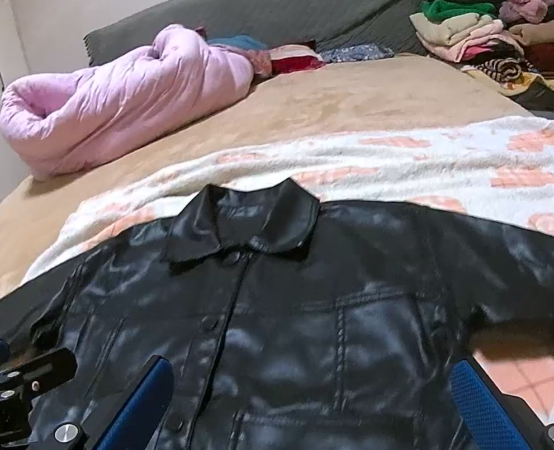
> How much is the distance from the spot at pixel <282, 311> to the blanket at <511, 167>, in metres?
0.45 m
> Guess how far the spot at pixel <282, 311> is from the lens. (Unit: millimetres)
315 mm
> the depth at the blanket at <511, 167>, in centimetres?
47 cm
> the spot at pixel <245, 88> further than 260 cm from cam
No
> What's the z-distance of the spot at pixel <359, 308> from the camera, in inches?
12 in
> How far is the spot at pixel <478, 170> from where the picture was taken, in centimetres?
48 cm
